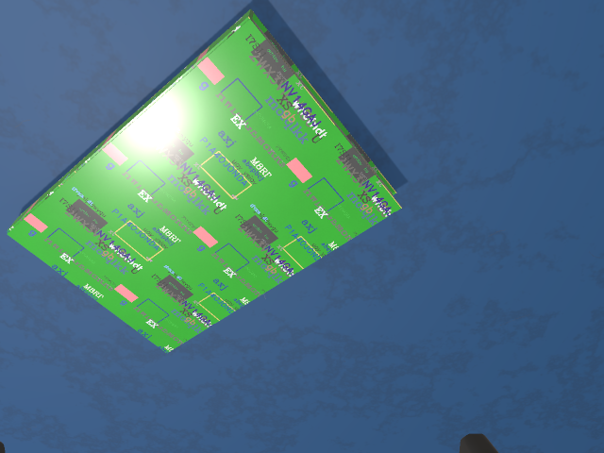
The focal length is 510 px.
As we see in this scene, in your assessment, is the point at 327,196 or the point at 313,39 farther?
the point at 327,196

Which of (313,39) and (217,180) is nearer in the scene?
(313,39)

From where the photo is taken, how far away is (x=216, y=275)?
28.4 cm

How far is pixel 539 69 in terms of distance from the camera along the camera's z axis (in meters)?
0.240

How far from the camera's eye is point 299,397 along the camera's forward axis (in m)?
0.369

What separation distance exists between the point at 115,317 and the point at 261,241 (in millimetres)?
121

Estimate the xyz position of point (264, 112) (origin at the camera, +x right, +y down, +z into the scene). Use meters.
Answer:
(-0.017, -0.052, 0.231)

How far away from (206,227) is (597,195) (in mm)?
208

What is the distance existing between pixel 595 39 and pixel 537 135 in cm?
4.8

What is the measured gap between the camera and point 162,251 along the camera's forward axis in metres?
0.274

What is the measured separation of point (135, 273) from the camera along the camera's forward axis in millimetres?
282

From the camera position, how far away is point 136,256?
275 millimetres

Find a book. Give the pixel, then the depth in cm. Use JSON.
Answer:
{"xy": [209, 192], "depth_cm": 25.4}

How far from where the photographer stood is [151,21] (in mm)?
224

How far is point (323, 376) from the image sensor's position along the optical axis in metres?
0.356

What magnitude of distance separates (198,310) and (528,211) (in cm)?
19.3

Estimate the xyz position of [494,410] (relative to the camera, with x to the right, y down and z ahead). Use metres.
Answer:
(0.140, 0.134, 0.379)
